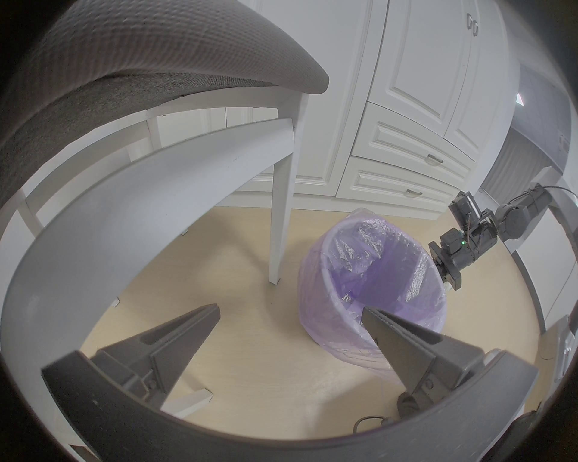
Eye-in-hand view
What's the range from the camera to the spot at pixel (319, 155)?
A: 308 mm
B: 480 mm
-> B: 480 mm
Farther one, the spot at pixel (388, 294) or the spot at pixel (413, 293)?
A: the spot at pixel (413, 293)
B: the spot at pixel (388, 294)
-> B: the spot at pixel (388, 294)
Looking at this photo, would you say the spot at pixel (253, 282) is nearer to the camera than the spot at pixel (353, 328)?
A: Yes
B: No
-> B: No
Is the spot at pixel (386, 273) nearer to the camera than the spot at pixel (228, 252), or the other way round?
A: the spot at pixel (228, 252)
B: the spot at pixel (386, 273)
-> B: the spot at pixel (386, 273)
How far apart, point to point, are the spot at pixel (228, 252) and the spot at pixel (353, 328)?
A: 1979 mm
B: 192 mm
C: 910 mm
D: 418 mm
-> D: 418 mm
How far from the spot at pixel (253, 282) is the spot at pixel (388, 294)?
A: 187 mm
B: 328 mm
-> B: 328 mm
